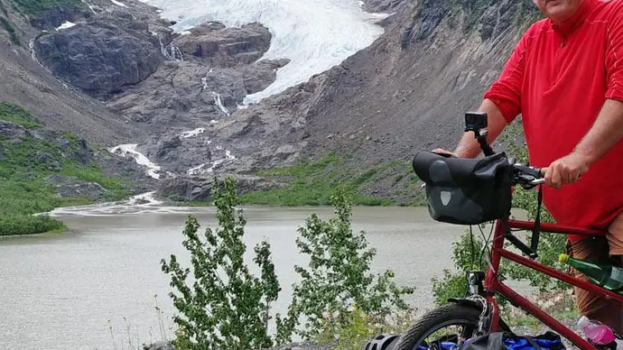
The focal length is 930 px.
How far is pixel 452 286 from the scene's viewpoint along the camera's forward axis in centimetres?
1292

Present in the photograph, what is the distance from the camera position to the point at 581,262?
3.87m

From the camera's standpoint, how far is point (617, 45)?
11.9ft

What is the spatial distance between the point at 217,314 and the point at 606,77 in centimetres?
836

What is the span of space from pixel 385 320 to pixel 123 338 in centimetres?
706

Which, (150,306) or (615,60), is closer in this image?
(615,60)

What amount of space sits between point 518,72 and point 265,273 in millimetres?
7819

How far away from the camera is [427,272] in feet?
77.9

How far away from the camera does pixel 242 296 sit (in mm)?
11523

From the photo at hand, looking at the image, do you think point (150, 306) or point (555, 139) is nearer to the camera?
point (555, 139)

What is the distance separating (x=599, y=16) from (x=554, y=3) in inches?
7.7

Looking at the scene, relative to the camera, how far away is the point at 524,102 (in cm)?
410

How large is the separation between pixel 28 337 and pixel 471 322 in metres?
15.3

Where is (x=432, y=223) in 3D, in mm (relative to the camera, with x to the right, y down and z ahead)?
(6482, 2593, 49433)

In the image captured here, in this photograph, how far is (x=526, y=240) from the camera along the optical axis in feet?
12.8

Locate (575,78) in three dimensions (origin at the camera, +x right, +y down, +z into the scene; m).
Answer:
(1.09, -0.40, 3.76)

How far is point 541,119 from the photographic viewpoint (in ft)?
12.8

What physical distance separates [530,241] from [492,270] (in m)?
0.21

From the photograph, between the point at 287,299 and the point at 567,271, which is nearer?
the point at 567,271

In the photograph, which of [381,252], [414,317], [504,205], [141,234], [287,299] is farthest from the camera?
[141,234]

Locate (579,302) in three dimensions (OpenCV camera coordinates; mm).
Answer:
(1201, 574, 4084)

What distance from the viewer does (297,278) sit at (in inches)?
933

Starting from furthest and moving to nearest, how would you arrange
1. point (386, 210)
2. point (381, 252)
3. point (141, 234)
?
point (386, 210)
point (141, 234)
point (381, 252)
